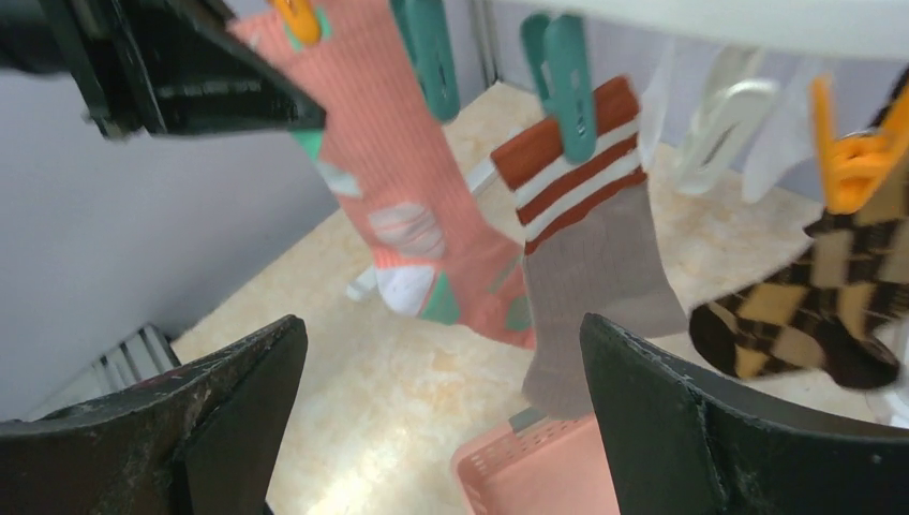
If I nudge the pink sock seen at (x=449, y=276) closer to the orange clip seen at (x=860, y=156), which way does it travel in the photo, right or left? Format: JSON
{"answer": "right"}
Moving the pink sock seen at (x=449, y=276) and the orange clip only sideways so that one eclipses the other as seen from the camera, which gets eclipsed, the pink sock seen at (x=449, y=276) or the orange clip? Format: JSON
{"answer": "the pink sock"}
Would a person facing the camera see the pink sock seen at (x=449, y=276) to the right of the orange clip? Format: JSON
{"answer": "yes"}
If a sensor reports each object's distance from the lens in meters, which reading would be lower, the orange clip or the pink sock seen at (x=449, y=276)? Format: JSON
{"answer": "the orange clip"}
